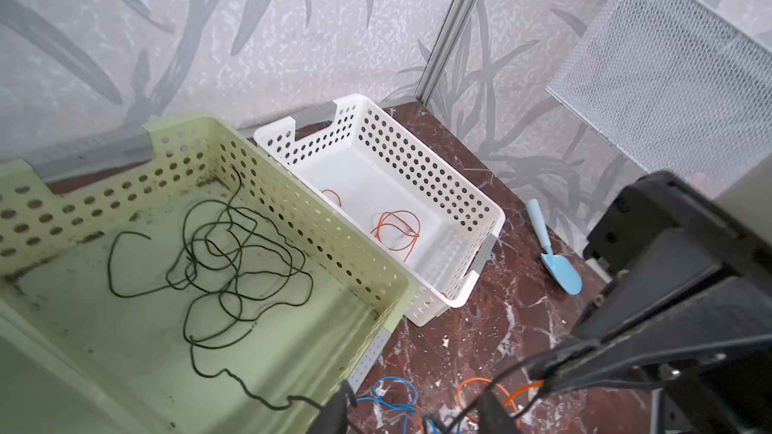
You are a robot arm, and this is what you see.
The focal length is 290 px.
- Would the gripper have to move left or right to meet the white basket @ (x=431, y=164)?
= right
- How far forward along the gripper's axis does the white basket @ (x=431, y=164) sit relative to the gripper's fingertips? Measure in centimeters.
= 40.6
